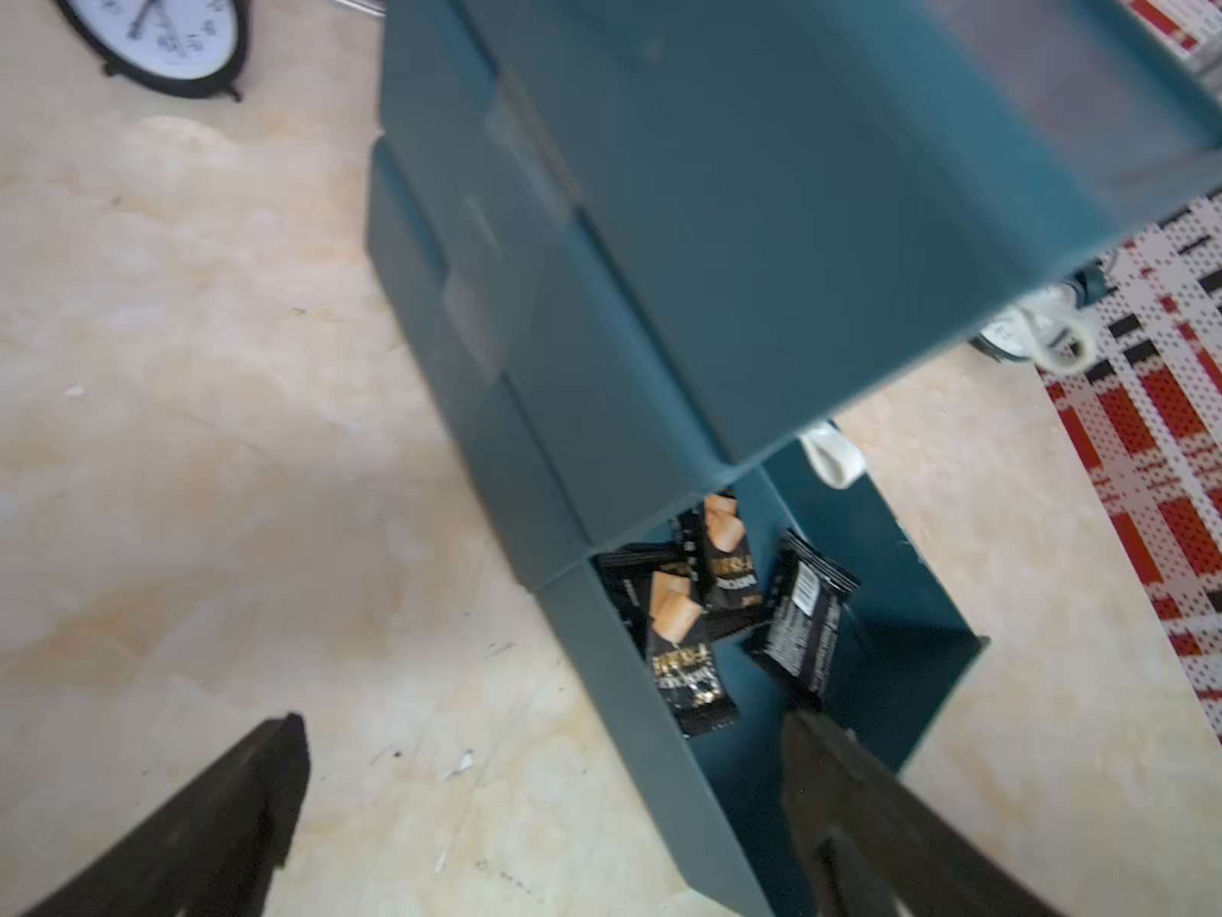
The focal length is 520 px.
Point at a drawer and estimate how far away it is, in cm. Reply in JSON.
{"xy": [544, 542], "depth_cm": 21.4}
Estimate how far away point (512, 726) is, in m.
0.230
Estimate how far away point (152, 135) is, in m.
0.279
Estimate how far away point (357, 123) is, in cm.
33.7
